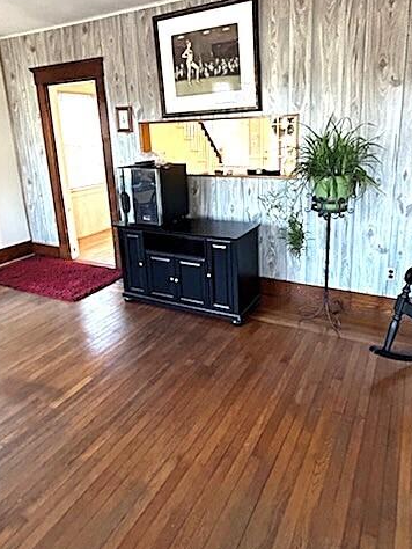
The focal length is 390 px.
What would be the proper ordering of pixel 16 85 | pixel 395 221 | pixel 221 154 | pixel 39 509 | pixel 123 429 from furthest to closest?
pixel 221 154 > pixel 16 85 > pixel 395 221 > pixel 123 429 > pixel 39 509

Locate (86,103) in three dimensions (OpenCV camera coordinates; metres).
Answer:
(-1.78, -2.59, 5.71)

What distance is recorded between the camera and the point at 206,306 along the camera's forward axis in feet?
11.1

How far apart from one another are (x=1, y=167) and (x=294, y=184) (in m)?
3.66

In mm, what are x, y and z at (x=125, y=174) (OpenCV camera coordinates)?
(-731, -945, 3570)

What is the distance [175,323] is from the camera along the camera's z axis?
132 inches

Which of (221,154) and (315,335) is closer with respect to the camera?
(315,335)

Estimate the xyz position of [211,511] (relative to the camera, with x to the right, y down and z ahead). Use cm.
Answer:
(3, 98, 179)

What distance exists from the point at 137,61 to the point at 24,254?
116 inches

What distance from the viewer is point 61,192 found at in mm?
4819

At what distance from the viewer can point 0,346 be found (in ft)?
10.4

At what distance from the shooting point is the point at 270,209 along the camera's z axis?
3444 mm

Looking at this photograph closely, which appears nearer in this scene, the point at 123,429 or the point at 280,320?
the point at 123,429

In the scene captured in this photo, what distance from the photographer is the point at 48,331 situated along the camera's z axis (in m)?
3.36

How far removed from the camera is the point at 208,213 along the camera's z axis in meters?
3.79

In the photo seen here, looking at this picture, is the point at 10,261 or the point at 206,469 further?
the point at 10,261

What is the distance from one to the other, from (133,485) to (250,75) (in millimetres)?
2940

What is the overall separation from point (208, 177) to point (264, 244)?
2.71ft

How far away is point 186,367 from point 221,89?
2.30 meters

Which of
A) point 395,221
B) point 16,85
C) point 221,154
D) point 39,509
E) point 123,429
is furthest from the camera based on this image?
point 221,154

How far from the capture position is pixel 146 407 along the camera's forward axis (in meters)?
2.42

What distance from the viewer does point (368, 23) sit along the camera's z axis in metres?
2.58

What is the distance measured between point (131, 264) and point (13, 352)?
1.17 meters
